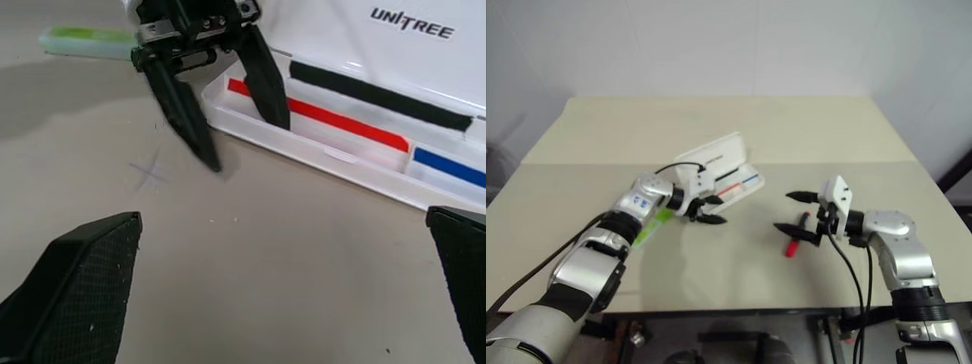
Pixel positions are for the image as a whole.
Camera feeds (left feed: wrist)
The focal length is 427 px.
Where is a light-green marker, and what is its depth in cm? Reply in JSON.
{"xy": [86, 40], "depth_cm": 33.0}
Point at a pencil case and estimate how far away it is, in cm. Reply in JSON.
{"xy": [420, 47], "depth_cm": 28.6}
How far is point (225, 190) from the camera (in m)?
0.248
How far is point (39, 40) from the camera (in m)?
0.349
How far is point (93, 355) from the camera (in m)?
0.073
